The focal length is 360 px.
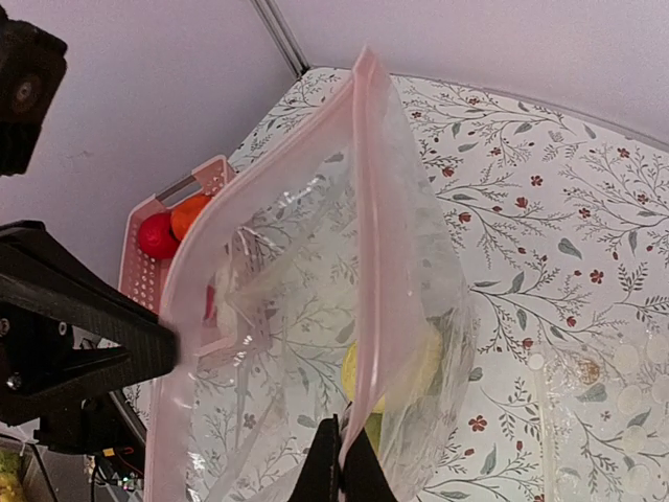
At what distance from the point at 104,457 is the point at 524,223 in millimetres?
655

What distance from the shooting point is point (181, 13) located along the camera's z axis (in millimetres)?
488

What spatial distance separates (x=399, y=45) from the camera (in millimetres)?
535

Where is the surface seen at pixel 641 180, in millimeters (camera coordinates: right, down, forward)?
(390, -88, 333)

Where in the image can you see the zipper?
(366, 199)

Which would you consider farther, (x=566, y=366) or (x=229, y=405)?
(x=229, y=405)

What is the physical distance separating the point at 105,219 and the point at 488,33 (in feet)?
2.25

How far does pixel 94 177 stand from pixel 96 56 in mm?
199

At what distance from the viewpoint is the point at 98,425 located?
15.45 inches

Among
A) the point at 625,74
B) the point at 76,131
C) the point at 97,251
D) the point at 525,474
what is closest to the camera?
the point at 525,474

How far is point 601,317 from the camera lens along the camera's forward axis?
0.964ft

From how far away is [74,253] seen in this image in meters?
0.50

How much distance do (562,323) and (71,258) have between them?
393 millimetres

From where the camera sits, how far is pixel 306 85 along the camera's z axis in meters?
0.66

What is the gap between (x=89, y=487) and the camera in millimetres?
399

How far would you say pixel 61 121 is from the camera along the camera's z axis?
0.41 metres

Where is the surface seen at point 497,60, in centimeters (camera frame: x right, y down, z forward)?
(24.1, -28.4, 44.6)
